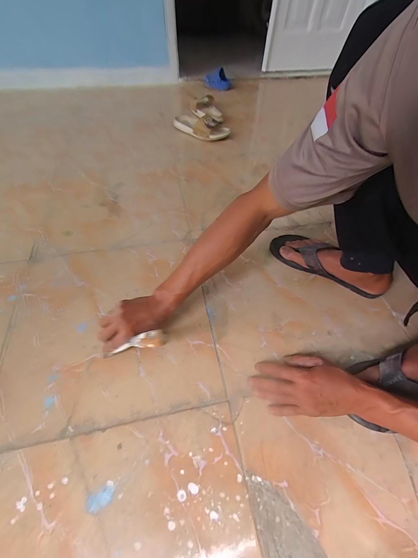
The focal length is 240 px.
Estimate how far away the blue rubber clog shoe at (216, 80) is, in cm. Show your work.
Edge pixels: (216, 69), (227, 90)
Real size across the view ~ 13.2 cm
Size in the image = sqrt((227 - 216)**2 + (90 - 69)**2) = 24 px
Distance = focal length * real size / size in the image = 240 * 13.2 / 24 = 132.0 cm
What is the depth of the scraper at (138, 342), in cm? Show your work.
Edge pixels: (104, 354), (164, 342)
Real size across the view ~ 10.5 cm
Size in the image = sqrt((164 - 104)**2 + (354 - 342)**2) = 61 px
Distance = focal length * real size / size in the image = 240 * 10.5 / 61 = 41.3 cm
